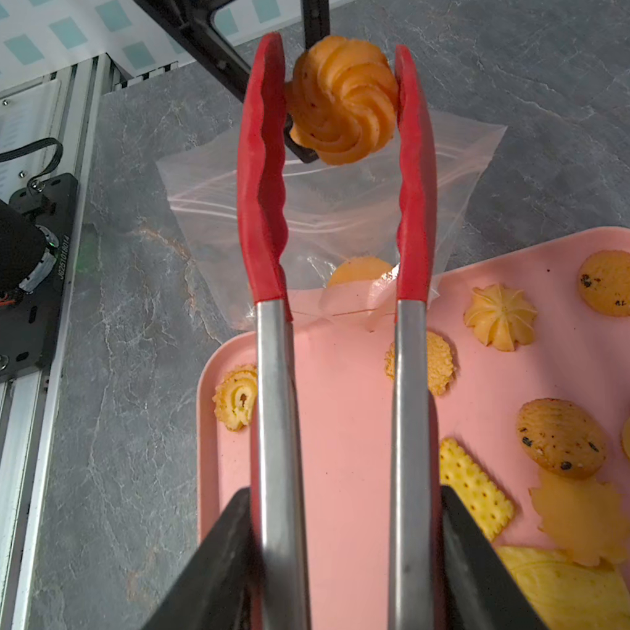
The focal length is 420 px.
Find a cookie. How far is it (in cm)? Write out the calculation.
Pixel: (564, 439)
Endpoints: (544, 467), (579, 406)
Size in the image = √((579 - 544)² + (467 - 406)²) = 70 px
True size ≈ 3.9 cm
Distance from the camera = focal length × true size / size in the image = 420 × 3.9 / 70 = 23.4 cm
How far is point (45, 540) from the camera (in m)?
0.262
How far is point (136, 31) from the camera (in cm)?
52.6
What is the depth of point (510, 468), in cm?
22.5
